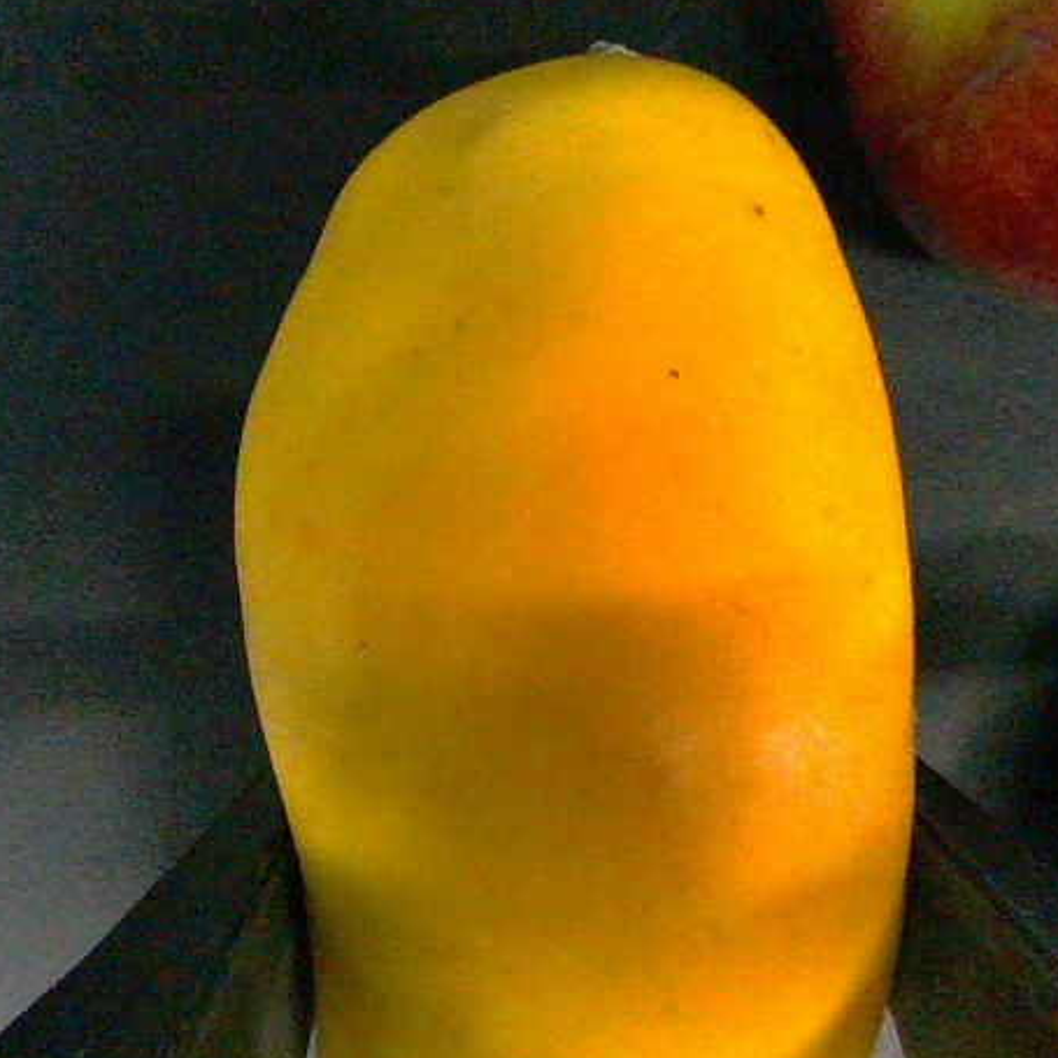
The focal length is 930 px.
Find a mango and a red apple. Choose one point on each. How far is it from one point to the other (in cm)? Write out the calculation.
Mango: at (587, 575), depth ~ 6.7 cm
Red apple: at (1040, 122), depth ~ 8.3 cm
Difference across the image ~ 5.9 cm
Depth difference = 8.3 - 6.7 = 1.6 cm
Straight-line distance = sqrt(difference across the image**2 + depth difference**2) = sqrt(5.9**2 + 1.6**2) = 6.1 cm
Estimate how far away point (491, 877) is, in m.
0.069
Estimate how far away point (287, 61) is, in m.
0.134
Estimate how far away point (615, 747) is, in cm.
6.7
